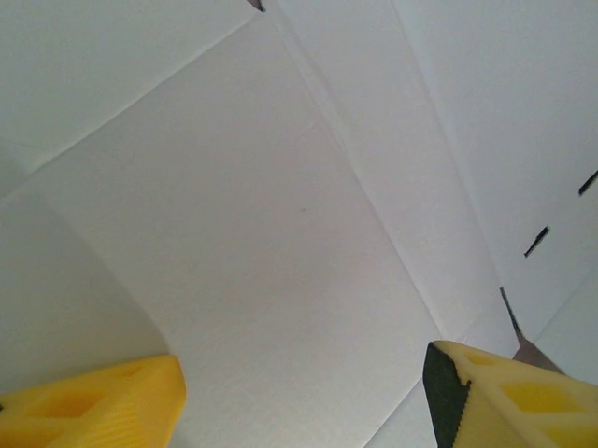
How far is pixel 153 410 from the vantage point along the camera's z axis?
0.264ft

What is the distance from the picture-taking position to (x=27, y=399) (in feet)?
0.22

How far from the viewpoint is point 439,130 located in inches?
4.83

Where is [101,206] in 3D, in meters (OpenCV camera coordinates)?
(-0.040, -0.004, 0.076)

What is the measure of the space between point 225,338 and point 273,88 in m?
0.07

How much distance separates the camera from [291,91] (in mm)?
92

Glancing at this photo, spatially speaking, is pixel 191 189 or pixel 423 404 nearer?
pixel 191 189

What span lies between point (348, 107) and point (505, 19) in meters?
0.08

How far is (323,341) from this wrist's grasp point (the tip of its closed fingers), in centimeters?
2.2

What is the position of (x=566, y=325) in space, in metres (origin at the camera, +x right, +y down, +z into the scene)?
(0.154, 0.057, 0.206)

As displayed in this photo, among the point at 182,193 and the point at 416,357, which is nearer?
the point at 182,193

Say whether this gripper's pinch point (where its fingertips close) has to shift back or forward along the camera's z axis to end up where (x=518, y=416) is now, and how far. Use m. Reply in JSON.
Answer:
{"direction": "back", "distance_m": 0.035}

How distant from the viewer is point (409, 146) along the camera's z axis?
0.12 m

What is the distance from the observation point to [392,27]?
10.6cm

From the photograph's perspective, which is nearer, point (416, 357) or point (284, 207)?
point (284, 207)

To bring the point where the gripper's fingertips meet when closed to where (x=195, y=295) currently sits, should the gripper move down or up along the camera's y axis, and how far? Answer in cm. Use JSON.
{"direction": "up", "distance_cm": 1.8}

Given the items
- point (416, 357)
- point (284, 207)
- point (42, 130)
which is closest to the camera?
point (42, 130)

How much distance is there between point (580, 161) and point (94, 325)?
214 millimetres

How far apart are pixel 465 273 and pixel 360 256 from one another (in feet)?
0.20

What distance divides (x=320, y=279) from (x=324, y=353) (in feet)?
0.08

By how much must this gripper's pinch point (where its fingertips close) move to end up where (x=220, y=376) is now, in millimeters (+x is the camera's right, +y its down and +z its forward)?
(-21, 6, 4)

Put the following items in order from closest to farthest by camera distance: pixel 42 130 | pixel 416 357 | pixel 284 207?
pixel 42 130
pixel 284 207
pixel 416 357

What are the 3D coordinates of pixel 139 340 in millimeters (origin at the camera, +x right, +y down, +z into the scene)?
(-36, 27, 85)

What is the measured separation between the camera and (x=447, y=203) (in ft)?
0.43

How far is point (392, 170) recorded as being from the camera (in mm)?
115

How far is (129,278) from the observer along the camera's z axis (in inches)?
3.18

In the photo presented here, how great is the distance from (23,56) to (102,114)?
0.051 ft
